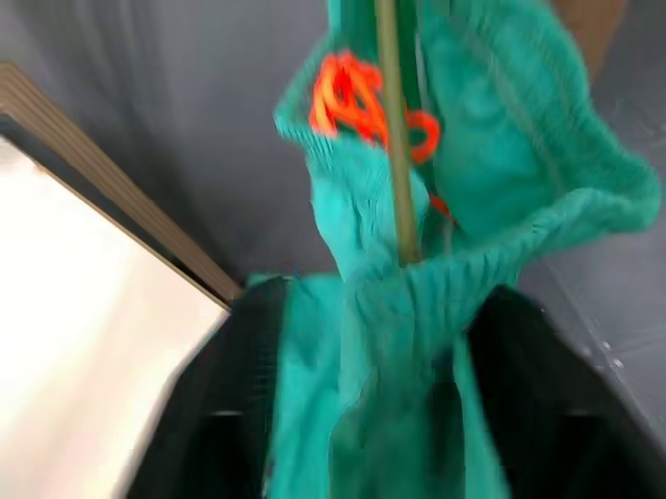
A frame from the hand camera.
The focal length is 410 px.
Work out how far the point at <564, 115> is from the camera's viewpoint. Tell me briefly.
The distance between the lens and the point at <564, 115> is 9.9 centimetres.
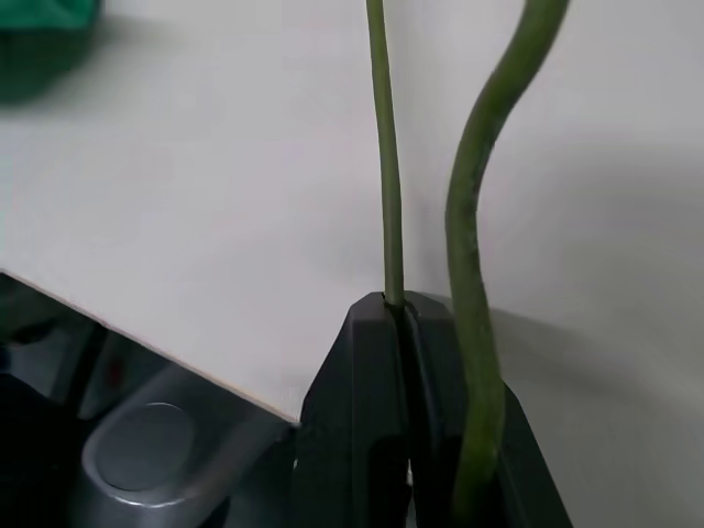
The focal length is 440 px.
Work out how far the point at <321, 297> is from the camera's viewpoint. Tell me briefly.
The distance between the lens and the point at <321, 297> is 10.7 centimetres.
